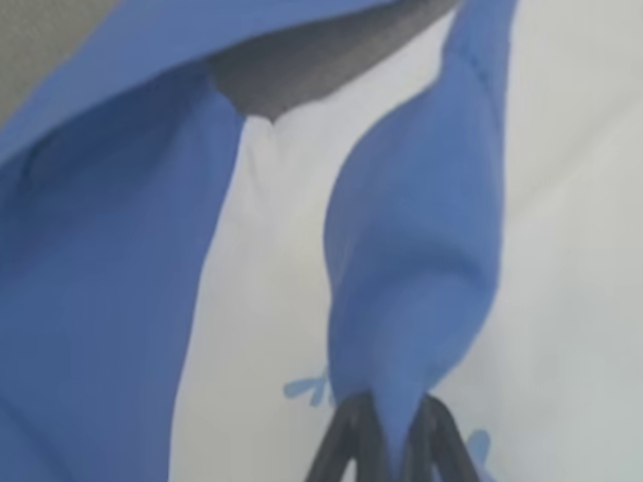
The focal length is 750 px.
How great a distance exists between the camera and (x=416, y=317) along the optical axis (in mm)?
102

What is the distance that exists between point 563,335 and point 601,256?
2.5cm

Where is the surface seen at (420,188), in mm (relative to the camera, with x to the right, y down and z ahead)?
(14, -7, 103)

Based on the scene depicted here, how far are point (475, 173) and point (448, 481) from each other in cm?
4.3

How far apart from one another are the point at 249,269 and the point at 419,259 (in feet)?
0.402

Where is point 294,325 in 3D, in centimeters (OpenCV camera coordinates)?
(-0.7, 2.4, 20.8)

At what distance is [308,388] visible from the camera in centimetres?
19.7

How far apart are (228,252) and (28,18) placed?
0.481 ft

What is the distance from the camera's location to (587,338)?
0.606ft

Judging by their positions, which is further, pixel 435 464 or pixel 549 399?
pixel 549 399

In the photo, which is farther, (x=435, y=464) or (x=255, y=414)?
(x=255, y=414)

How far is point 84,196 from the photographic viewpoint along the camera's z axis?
230 mm

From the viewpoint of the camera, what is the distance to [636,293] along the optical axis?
18.8 cm

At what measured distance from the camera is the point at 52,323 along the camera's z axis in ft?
0.719

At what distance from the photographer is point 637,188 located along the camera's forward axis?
0.667ft

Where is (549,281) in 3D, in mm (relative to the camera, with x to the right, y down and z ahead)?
(61, 11, 195)

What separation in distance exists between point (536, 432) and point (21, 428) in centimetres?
13.4

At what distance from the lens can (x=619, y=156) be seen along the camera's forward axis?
0.210 m

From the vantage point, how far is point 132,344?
213mm

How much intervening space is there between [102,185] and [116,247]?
0.020 meters
